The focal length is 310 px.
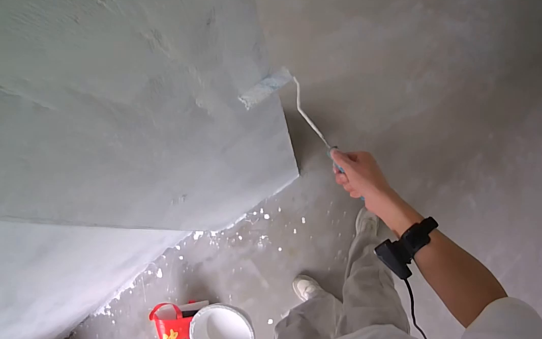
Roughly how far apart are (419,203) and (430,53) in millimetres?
977

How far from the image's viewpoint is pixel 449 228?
1424mm

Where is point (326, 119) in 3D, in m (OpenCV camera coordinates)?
(0.303, -0.279, 1.695)

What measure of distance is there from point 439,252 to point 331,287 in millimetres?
1139

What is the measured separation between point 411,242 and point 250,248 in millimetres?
1199

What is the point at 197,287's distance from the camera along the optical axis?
155.9 cm

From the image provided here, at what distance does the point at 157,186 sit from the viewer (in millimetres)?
685

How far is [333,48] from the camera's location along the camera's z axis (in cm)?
185.3

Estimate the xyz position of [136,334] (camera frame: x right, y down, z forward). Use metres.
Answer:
(-0.802, 0.918, 1.495)

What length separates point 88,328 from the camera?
1513mm

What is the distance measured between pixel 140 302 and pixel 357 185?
153.9 centimetres

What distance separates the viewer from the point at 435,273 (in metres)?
0.39

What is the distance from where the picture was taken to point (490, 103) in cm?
165.5

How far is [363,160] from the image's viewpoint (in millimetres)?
517

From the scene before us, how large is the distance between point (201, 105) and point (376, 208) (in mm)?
345

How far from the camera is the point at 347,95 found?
172.0 cm

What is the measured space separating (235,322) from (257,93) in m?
0.56

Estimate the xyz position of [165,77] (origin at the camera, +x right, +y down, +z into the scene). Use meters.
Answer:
(-0.151, -0.133, 0.414)
